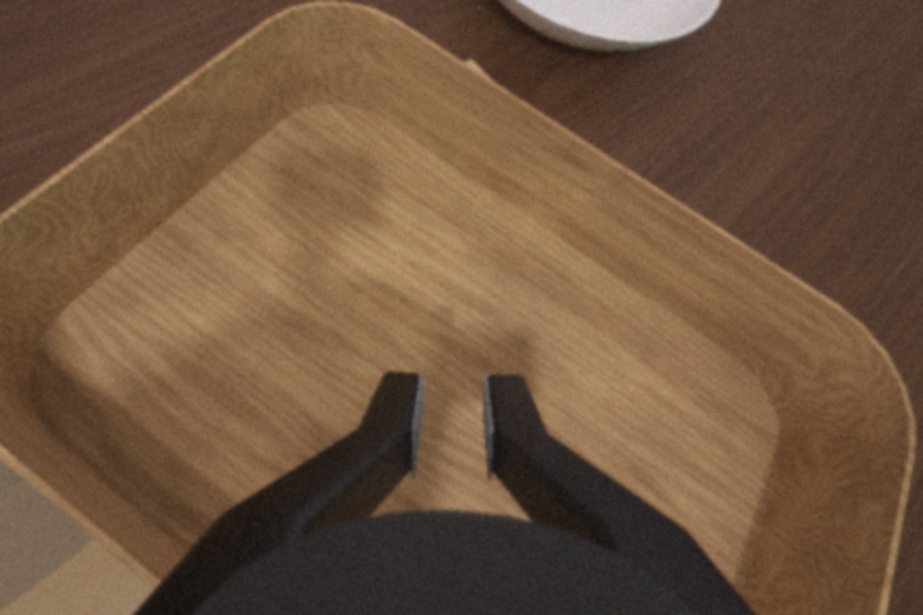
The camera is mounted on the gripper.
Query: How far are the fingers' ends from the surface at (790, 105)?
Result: 34.1 cm
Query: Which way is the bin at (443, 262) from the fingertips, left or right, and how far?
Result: left 0.6 cm
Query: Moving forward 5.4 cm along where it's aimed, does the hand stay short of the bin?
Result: yes
